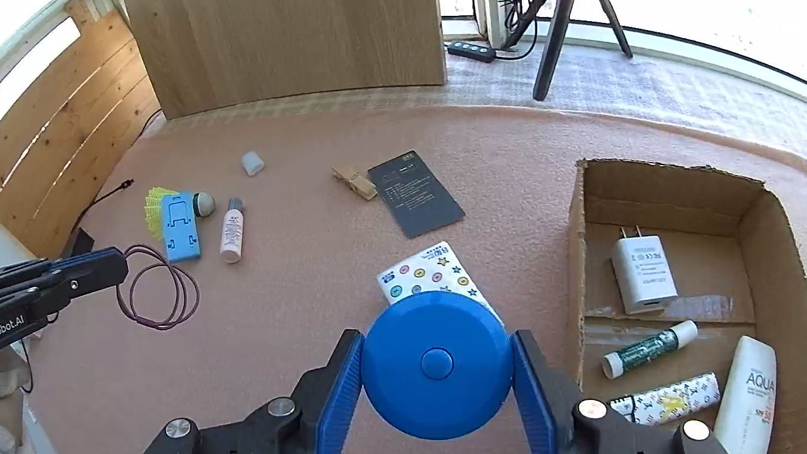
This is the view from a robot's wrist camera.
Q: The dark matt paper tag width?
A: 0.049 m B: 0.104 m
A: A
Q: Estimate how far from the lens the dark matt paper tag is.
A: 0.309 m B: 0.147 m C: 1.370 m D: 0.650 m
A: A
Q: What is the direct line distance between the cardboard box at (x=725, y=233) and the dark matt paper tag at (x=415, y=196)?
A: 0.272 m B: 0.145 m C: 0.078 m
A: A
